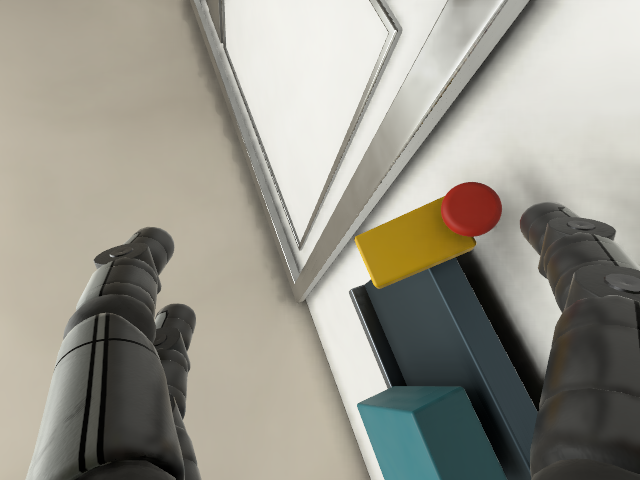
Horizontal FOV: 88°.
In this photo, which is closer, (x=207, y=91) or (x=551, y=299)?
(x=551, y=299)

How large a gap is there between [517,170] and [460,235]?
0.151 feet

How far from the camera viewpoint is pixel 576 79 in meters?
0.135

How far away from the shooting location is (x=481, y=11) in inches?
5.68

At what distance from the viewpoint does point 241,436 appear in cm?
52.4

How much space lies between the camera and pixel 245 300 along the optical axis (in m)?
0.609

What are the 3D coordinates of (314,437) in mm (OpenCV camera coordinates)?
(-9, 327, 546)

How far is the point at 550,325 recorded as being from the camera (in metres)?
0.174

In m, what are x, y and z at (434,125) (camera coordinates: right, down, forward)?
(0.071, -0.071, 0.204)

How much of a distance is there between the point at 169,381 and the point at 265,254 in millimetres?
551

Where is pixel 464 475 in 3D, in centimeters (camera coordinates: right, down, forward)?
(7.0, 11.4, 16.0)

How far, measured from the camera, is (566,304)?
76mm

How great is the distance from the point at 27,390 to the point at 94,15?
0.835 meters

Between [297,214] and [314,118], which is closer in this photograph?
[314,118]

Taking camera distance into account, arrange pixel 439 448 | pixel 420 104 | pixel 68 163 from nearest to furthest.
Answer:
pixel 439 448
pixel 420 104
pixel 68 163

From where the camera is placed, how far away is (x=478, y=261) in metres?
0.209

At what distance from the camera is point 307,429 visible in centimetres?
54.8

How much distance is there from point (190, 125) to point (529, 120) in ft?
2.373

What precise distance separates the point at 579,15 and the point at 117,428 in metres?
0.192

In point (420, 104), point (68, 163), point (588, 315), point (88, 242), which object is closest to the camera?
point (588, 315)

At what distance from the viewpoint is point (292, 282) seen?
24.19 inches

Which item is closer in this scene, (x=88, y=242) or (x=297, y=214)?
(x=297, y=214)

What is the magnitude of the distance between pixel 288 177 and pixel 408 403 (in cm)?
41.5
